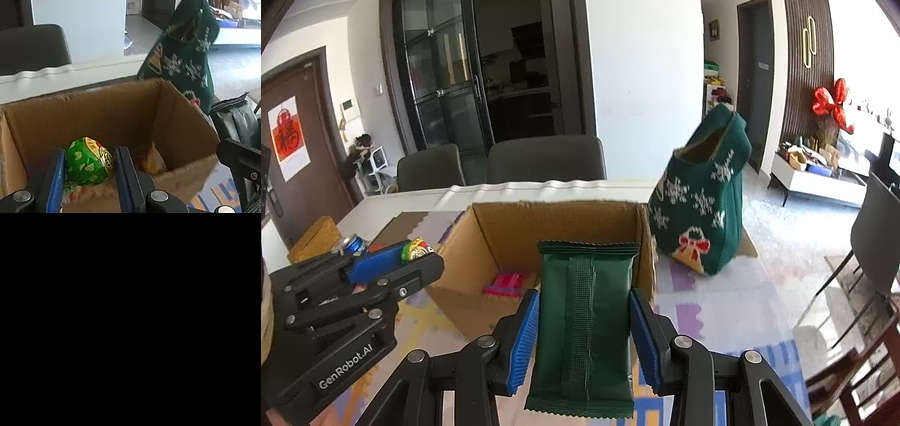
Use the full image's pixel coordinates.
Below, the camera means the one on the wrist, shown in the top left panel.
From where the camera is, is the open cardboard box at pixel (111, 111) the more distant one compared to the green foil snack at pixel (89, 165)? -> Yep.
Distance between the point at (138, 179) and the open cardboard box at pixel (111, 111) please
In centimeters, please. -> 23.1 centimeters.
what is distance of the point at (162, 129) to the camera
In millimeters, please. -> 367 millimeters.
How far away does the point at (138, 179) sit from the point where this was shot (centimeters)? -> 9.8 centimeters.
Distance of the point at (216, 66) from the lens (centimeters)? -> 231.7 centimeters.
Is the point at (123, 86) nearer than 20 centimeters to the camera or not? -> Nope.
